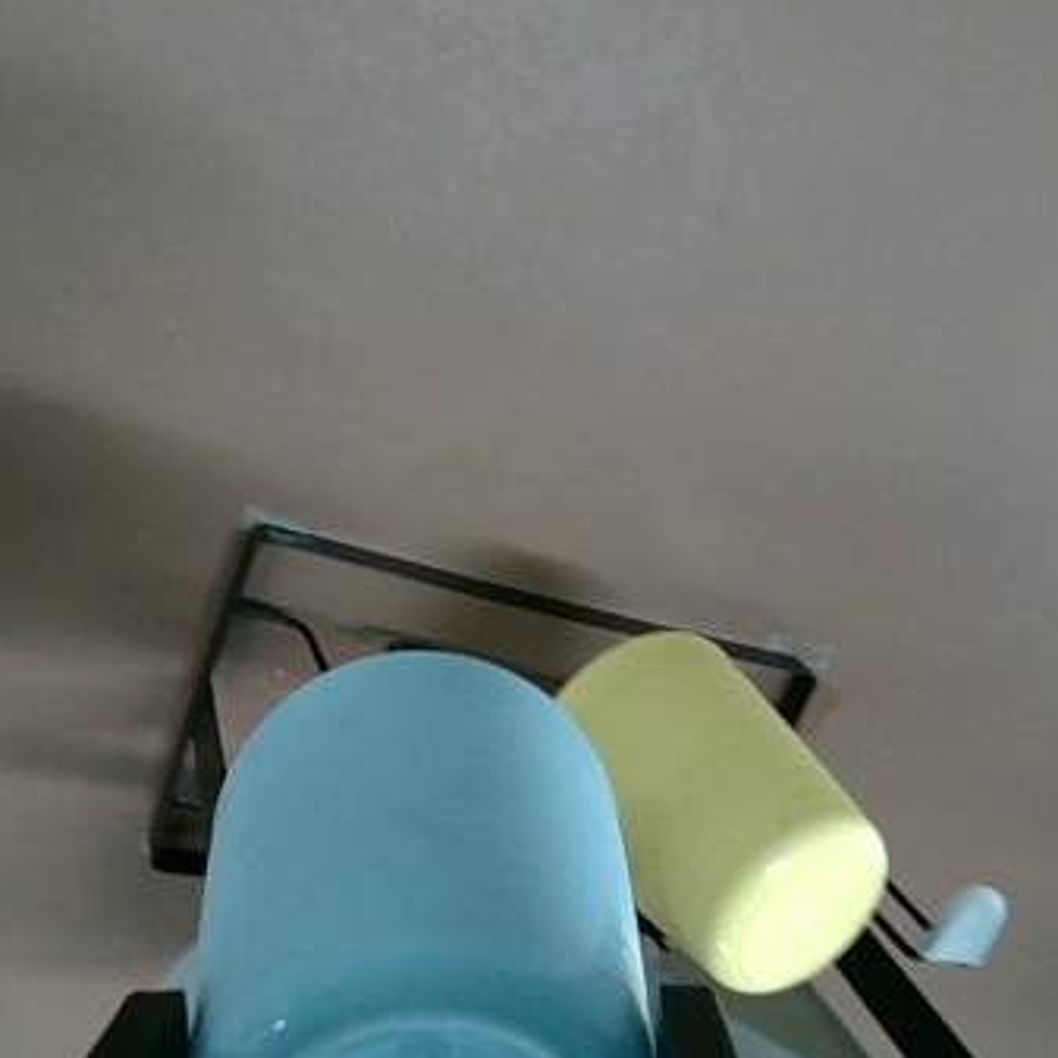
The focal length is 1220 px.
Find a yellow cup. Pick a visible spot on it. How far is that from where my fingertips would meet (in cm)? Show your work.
Where the fingertips would meet: at (423, 1042), depth: about 16.4 cm
Yellow cup: at (758, 864), depth: about 31.7 cm
Forward = object depth - fingertip depth = 31.7 - 16.4 = 15.3 cm
Right of the fingertips: about 7.8 cm
Down from the fingertips: about 1.2 cm
Straight-line distance = sqrt(forward^2 + right^2 + down^2) = sqrt(15.3^2 + 7.8^2 + 1.2^2) = 17.2 cm
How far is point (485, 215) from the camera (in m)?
0.378
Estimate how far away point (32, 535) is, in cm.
37.8
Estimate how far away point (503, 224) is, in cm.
38.1
